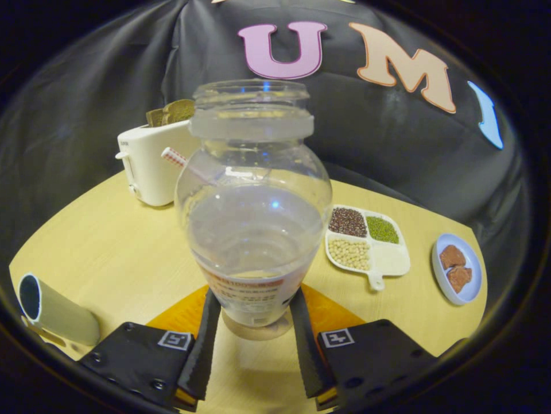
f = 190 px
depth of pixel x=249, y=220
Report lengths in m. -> The camera is 0.057 meters from pixel x=249, y=220.
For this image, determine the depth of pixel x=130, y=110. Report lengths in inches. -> About 20.5 inches from the camera.
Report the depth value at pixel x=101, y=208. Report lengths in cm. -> I'd estimate 31.1 centimeters.
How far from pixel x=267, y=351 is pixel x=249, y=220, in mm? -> Around 180 millimeters.
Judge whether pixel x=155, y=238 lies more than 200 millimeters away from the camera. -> Yes
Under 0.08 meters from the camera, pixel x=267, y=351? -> No
